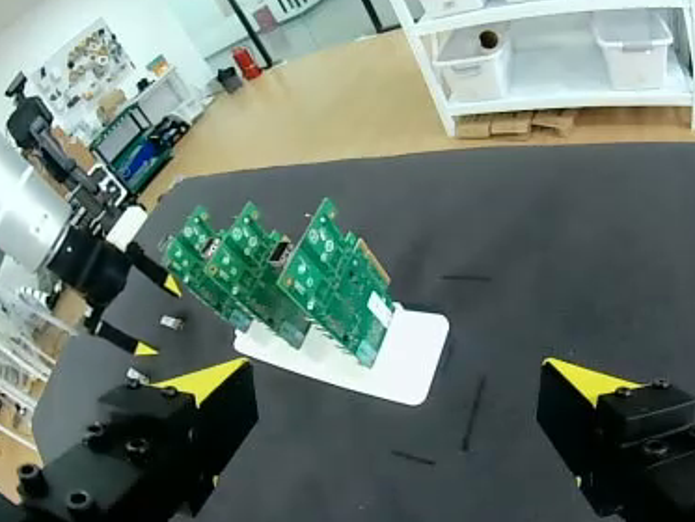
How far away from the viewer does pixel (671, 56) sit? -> 1.058 meters.
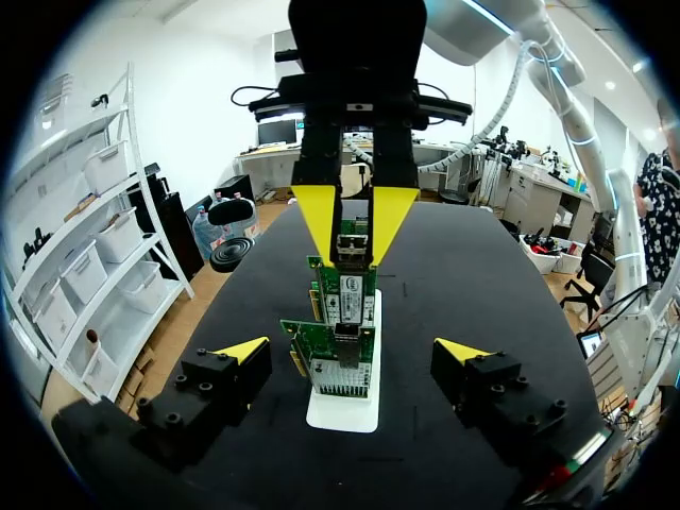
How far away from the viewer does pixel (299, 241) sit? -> 0.520 meters.
